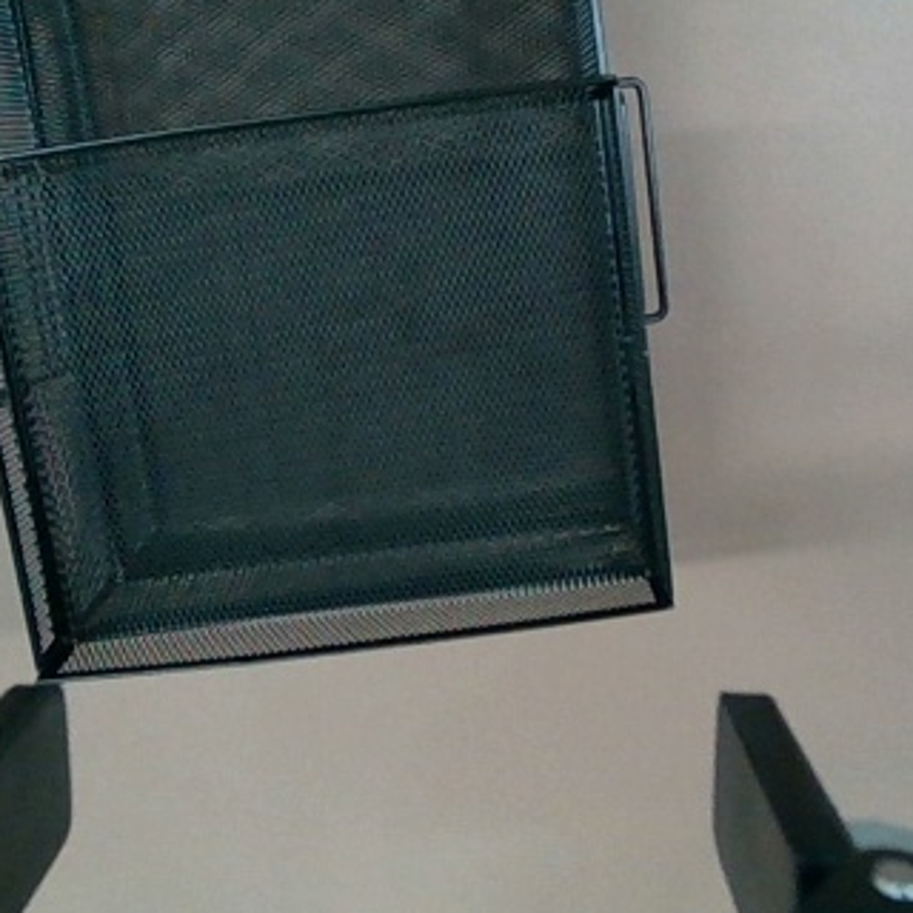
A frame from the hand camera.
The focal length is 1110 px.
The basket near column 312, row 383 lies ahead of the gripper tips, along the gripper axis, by 39 cm.
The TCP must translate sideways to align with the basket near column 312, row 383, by 7 cm to the left.
